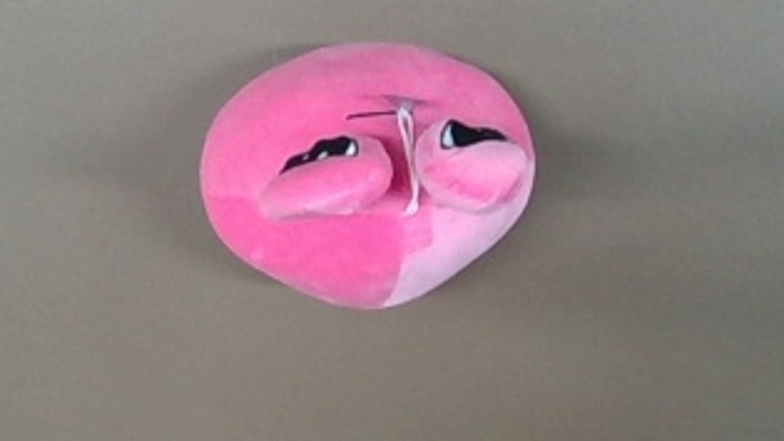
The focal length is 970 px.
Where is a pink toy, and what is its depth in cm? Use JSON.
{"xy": [364, 168], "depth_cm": 43.9}
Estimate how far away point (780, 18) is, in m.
0.590
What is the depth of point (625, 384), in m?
0.654
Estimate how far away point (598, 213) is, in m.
0.627
